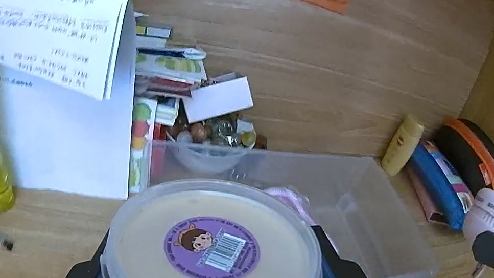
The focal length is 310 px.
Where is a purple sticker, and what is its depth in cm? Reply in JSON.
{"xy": [209, 249], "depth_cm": 8.9}
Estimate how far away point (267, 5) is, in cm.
33.8
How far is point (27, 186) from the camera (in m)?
0.295
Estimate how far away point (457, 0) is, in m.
0.332
